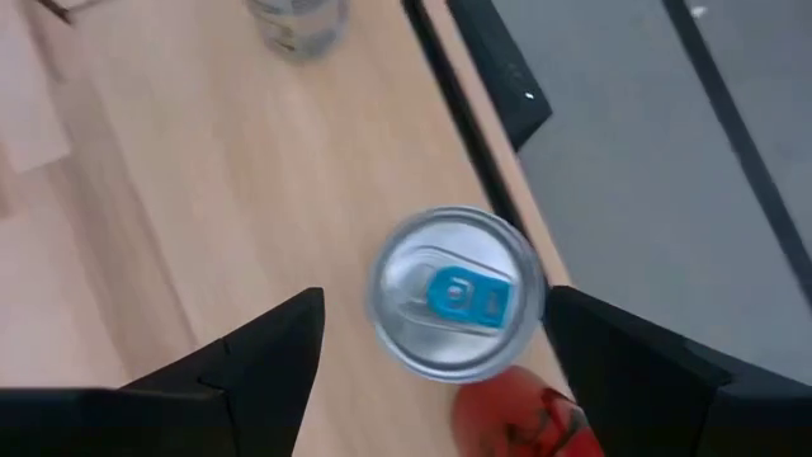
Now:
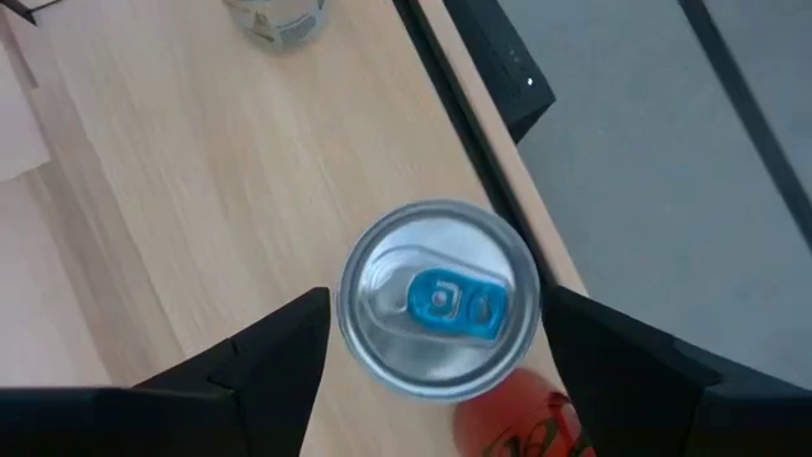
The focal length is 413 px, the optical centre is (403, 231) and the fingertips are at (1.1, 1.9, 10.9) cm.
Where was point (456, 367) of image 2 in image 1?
[467, 352]
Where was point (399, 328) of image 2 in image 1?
[418, 317]
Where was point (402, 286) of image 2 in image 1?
[421, 280]
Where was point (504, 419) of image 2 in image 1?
[498, 408]
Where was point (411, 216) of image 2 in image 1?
[430, 217]
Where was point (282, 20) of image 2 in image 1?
[305, 33]
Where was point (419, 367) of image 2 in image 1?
[434, 351]
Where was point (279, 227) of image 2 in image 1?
[292, 225]
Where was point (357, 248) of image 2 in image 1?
[382, 243]
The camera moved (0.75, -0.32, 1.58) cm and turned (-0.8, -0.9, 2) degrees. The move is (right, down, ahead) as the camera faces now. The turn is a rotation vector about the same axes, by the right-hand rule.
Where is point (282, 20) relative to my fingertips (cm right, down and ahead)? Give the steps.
Match in image 1: (305, 33)
Lens distortion: small
Without the rotation = (305, 33) rotated by (0.8, 0.9, -2) degrees = (304, 30)
Parallax in x = 304 - 282 = 22 px
Pixels from centre = 304 - 403 = -99 px
Depth = (focal length * move right - pixels from centre * move ahead) / parallax = (413 * 0.75 - (-99) * 1.58) / 22 = (309.75 - (-156.42)) / 22 = 466.17 / 22 = 21.2 cm
Right of the camera = (x - centre x) * depth / focal length = (282 - 403) * 21.2 / 413 = -6.2 cm
Down from the camera = (y - centre y) * depth / focal length = (20 - 231) * 21.2 / 413 = -10.8 cm
From the fingertips = (right, down, depth) - fingertips = (-6.2, -10.8, 21.2) - (1.1, 1.9, 10.9) = (-7.3, -12.7, 10.3) cm
Would closing now pinch that exact spot? no
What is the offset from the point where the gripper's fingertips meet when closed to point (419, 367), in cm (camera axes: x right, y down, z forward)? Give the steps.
Match in image 1: (434, 351)
Lens distortion: small
Without the rotation = (434, 351) rotated by (0.8, 0.9, -2) degrees = (444, 344)
Parallax in x = 444 - 419 = 25 px
Pixels from centre = 444 - 403 = 41 px
Depth = (focal length * move right - pixels from centre * move ahead) / parallax = (413 * 0.75 - 41 * 1.58) / 25 = (309.75 - 64.78) / 25 = 244.97 / 25 = 9.8 cm
Right of the camera = (x - centre x) * depth / focal length = (419 - 403) * 9.8 / 413 = 0.4 cm
Down from the camera = (y - centre y) * depth / focal length = (367 - 231) * 9.8 / 413 = 3.2 cm
From the fingertips = (right, down, depth) - fingertips = (0.4, 3.2, 9.8) - (1.1, 1.9, 10.9) = (-0.7, 1.3, -1.1) cm
Would closing now pinch that exact spot? yes
